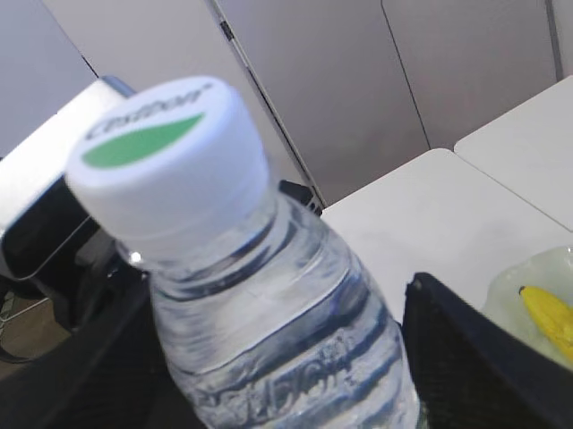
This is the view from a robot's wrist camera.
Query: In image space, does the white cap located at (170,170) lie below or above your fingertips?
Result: Above.
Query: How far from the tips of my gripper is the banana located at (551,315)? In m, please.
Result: About 0.395 meters.
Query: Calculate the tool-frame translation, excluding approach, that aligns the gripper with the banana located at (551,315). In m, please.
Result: Right: 0.255 meters and down: 0.200 meters.
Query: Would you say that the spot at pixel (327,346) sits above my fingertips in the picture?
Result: No.
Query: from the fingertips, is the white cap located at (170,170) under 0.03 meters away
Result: No.
